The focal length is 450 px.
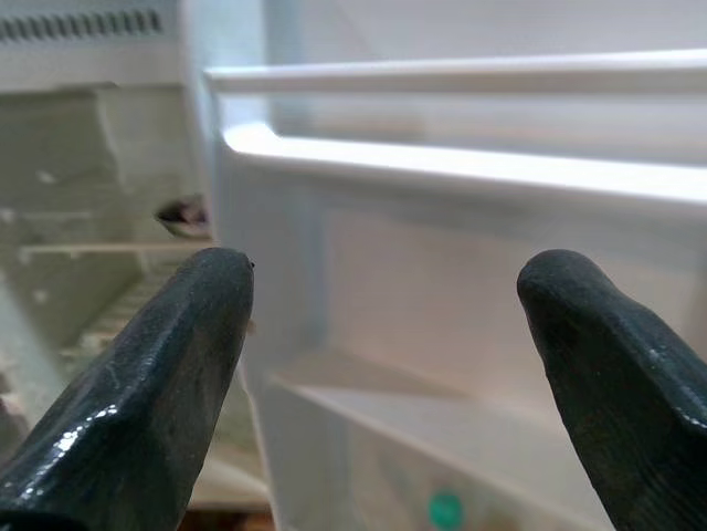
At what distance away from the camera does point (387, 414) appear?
352mm

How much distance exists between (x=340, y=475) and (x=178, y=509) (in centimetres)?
46.1

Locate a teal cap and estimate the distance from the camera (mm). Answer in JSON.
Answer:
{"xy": [444, 508], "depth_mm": 407}

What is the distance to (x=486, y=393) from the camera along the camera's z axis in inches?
13.26

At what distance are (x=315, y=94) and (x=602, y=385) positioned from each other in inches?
9.25

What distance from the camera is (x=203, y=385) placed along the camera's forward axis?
0.08 meters

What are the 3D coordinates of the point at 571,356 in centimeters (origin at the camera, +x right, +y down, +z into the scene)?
(4.0, 1.8, 8.3)

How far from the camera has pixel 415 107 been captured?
231mm

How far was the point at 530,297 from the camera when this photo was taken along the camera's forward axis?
96 millimetres

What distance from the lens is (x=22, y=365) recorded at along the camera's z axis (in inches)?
25.26

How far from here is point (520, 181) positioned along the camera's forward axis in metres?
0.20

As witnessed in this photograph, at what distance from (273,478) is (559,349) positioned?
0.43m

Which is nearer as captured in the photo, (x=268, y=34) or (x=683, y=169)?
(x=683, y=169)

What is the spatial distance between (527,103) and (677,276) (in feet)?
0.39

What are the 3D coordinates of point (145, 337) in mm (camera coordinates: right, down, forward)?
(-30, 11, 65)

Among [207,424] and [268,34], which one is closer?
[207,424]

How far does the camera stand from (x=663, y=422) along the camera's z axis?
0.06 metres
